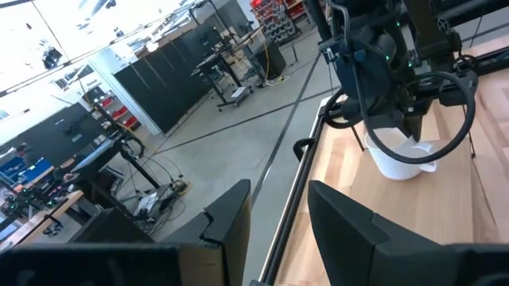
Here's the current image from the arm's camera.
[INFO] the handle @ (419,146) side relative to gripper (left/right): right
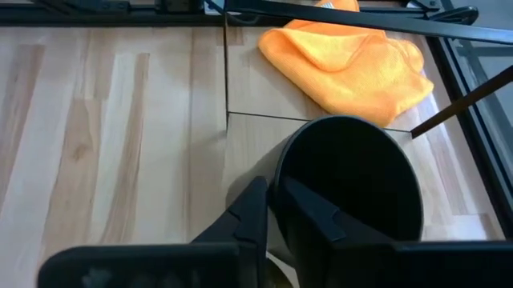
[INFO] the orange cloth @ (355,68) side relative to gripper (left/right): right
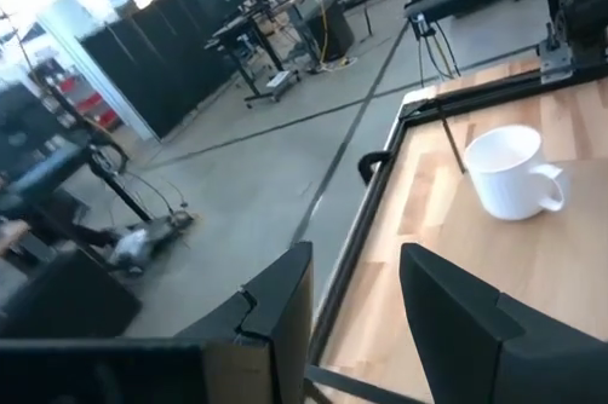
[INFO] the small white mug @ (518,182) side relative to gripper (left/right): right
